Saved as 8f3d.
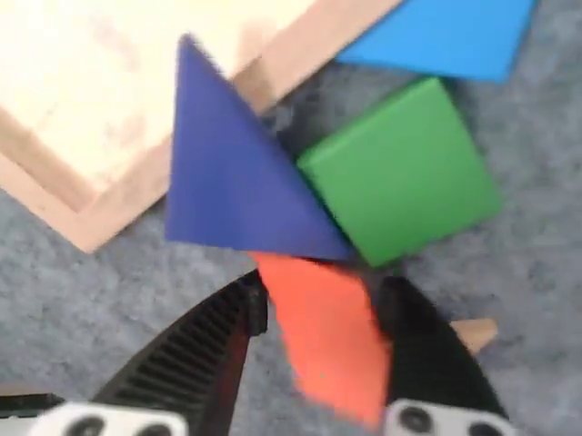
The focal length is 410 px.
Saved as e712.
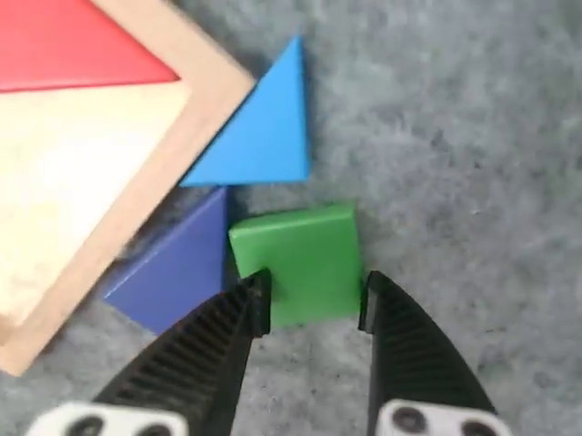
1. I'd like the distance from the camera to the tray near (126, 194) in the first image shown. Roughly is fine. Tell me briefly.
The camera is 4 in from the tray near (126, 194) in the first image shown.
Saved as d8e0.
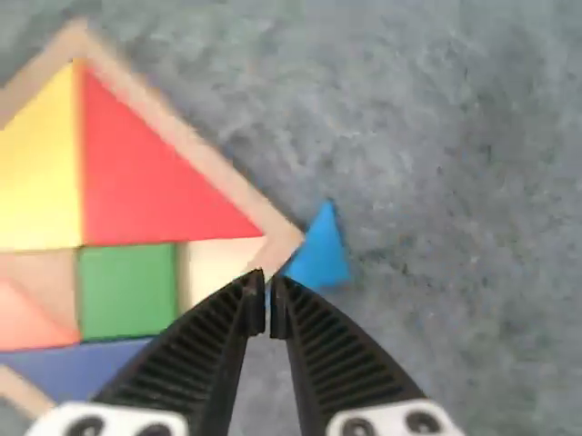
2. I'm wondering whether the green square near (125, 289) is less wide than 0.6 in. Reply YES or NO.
NO
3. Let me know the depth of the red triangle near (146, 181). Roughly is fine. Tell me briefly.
I'd estimate 6 in.
